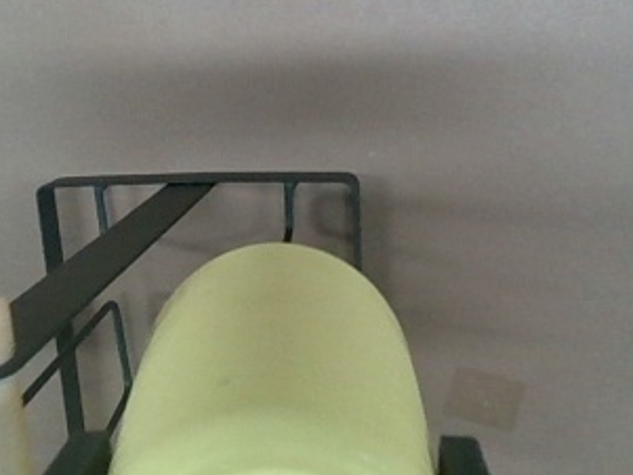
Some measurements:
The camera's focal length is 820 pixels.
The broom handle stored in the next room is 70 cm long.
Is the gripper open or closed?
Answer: Open wide, around an object
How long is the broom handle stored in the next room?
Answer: The broom handle is 70 cm long.
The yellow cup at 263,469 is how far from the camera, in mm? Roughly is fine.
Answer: 124 millimetres
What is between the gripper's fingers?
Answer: A smooth, rounded object that is pale yellow-green is between the fingers.
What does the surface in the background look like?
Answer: It is a plain, greyish-beige surface with some soft shadows on it.
